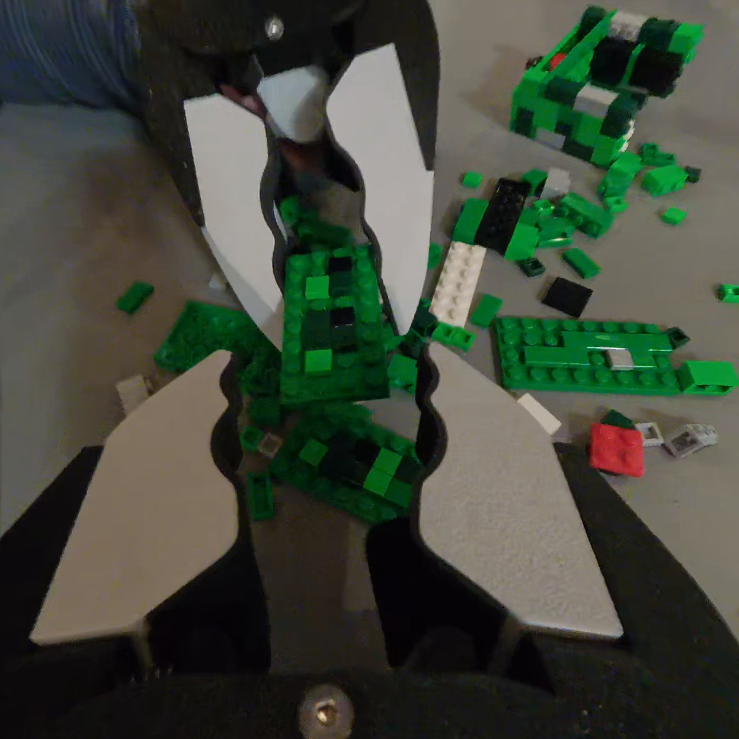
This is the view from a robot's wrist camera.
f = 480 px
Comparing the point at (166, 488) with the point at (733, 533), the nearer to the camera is the point at (166, 488).
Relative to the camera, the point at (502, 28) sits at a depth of 35 cm.
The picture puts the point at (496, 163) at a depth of 27 cm.
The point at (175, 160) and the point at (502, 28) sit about 30 cm from each other.
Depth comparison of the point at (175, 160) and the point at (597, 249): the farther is the point at (597, 249).
